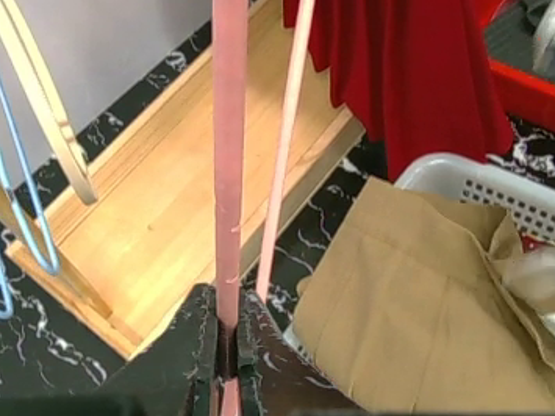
Estimate how far from the lens the white basket at [486, 190] is. I need it in cm. A rough figure will do. Tell me briefly.
Roughly 59 centimetres from the viewpoint.
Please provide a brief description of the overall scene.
A long pink strip hangs down the middle of the view to the dark gripper at the bottom. Behind it are a light wooden tray, a draped red cloth, and a white basket with tan fabric over it. Parts of hangers are visible at the left.
please estimate depth for the point at [141, 44]
I need it in cm. A rough figure will do. Tell me briefly.
Estimated at 86 centimetres.
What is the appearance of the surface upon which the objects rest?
Black with white marble-like veining
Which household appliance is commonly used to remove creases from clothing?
An iron
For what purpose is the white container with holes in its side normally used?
It is normally used to hold or carry items such as laundry.
What is the distance between the camera and the tan skirt at [441, 312]? I need it in cm. A rough figure will do. Tell me briefly.
Somewhere near 48 centimetres.
Q: distance between the white basket at [486, 190] and the wooden tray at [177, 208]? I need it in cm. A rough figure will do. Tell me briefly.
About 36 centimetres.
